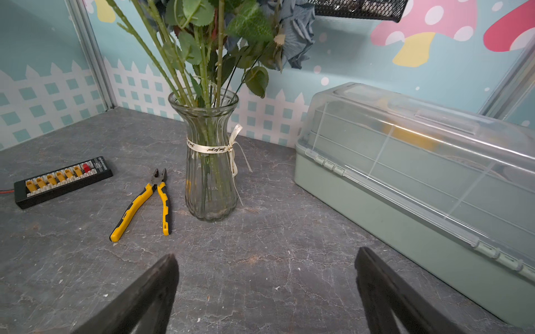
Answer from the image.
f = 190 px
For alignment with the large translucent plastic box near (419, 173), would you move the gripper left or right?
Right
How far does the camera sit from the large translucent plastic box near (419, 173)? In cm, please.
28.3 centimetres
